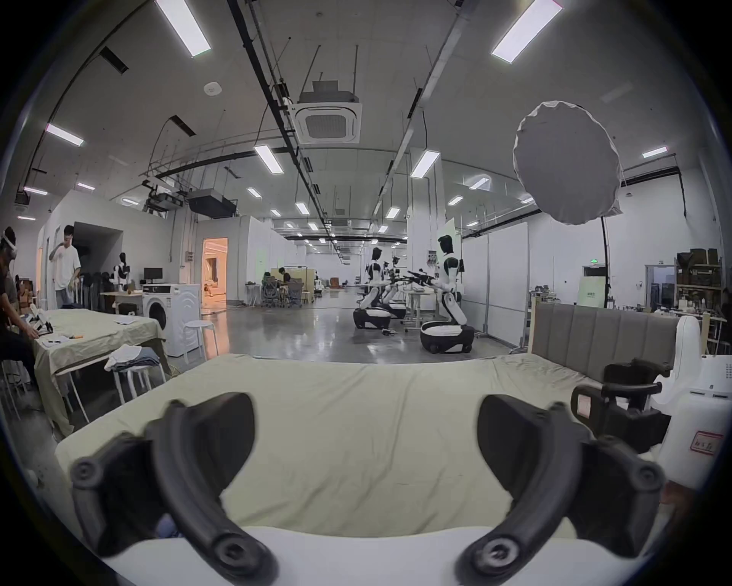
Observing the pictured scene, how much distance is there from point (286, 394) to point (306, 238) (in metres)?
8.341

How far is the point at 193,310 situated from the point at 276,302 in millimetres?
4770

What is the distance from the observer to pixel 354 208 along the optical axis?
350.50 inches

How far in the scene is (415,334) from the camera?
3841mm

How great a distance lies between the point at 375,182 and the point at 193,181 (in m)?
6.913

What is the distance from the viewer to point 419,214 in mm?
6376

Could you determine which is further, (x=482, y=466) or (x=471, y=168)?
(x=471, y=168)

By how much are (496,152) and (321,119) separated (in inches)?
229.14

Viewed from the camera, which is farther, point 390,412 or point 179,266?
point 179,266

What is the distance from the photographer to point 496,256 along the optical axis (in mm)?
3175

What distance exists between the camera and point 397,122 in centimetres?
460.2

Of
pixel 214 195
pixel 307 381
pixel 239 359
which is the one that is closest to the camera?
pixel 307 381

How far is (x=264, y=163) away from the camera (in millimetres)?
3858

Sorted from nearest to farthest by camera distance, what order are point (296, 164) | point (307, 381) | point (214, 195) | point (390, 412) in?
point (390, 412)
point (307, 381)
point (296, 164)
point (214, 195)

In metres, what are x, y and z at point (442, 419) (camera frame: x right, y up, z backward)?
(0.249, -0.407, -0.601)

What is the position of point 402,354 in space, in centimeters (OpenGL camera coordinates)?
(47.7, -79.6, -273.3)

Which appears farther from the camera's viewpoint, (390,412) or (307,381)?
(307,381)

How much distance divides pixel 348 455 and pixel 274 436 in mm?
216

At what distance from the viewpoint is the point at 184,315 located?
200.2 centimetres

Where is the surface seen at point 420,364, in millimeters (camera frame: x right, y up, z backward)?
(297, -385, -1128)

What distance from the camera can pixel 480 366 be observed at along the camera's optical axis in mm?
1036

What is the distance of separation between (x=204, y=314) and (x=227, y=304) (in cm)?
200.0

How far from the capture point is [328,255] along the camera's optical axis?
28.313ft
